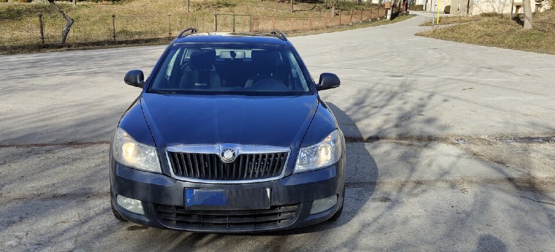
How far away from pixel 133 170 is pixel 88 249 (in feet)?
2.08

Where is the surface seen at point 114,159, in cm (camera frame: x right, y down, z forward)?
(-117, 24, 368)

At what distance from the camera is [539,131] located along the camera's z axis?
7511mm

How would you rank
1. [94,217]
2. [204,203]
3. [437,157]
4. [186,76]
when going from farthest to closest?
1. [437,157]
2. [186,76]
3. [94,217]
4. [204,203]

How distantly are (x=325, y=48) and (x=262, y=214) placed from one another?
19.4 meters

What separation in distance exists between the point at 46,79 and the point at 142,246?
9.96 meters

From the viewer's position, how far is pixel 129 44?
26.9 meters

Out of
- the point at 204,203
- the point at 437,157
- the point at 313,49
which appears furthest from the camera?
the point at 313,49

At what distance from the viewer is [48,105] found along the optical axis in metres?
8.91

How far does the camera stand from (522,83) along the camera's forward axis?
1211 cm

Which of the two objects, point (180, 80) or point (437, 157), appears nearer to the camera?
point (180, 80)

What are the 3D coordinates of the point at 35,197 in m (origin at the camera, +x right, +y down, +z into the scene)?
(-2.15, 0.63, 4.57)

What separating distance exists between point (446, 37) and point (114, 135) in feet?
88.4

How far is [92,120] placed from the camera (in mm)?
7798

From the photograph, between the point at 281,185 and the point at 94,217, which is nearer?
the point at 281,185

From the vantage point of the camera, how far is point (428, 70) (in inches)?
579

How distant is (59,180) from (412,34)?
2952cm

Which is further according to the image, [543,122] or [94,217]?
[543,122]

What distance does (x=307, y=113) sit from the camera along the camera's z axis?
409 centimetres

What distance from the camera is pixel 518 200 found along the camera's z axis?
4772 mm

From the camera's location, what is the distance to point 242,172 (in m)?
3.40

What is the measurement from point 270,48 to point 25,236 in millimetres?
2861

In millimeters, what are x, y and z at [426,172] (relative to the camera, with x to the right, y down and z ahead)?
(1592, 496, 5598)
